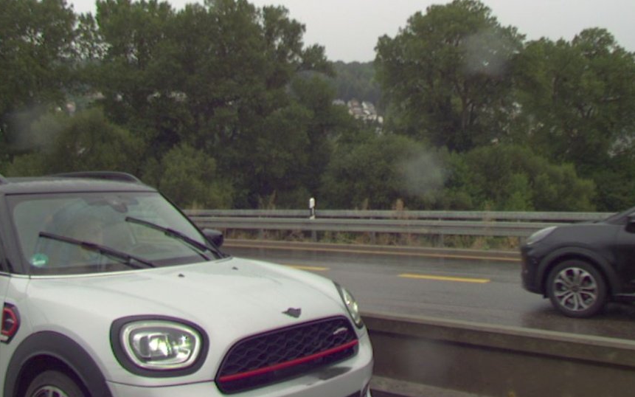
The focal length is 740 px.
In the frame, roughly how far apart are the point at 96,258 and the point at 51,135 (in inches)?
2905

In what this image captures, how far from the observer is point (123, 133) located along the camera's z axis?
76804 millimetres

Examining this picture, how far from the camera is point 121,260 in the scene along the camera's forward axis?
4485mm

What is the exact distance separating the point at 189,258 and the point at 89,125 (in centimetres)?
7360

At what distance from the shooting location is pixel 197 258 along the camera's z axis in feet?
16.0

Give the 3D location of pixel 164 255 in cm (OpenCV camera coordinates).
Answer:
(-105, 38, 499)

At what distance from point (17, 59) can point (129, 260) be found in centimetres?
8092

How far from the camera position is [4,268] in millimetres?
5290

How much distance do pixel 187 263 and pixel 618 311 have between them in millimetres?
5443

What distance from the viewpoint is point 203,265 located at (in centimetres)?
475

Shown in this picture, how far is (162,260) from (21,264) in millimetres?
1390

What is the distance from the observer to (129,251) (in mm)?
5063

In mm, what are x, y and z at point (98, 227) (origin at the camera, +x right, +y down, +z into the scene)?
(-1607, 208, 5310)

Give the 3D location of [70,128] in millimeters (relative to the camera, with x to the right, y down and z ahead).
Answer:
(-25174, -6942, 73412)

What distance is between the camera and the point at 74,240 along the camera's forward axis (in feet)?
19.2

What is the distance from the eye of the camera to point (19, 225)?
18.2 ft

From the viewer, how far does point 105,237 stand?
5138 millimetres
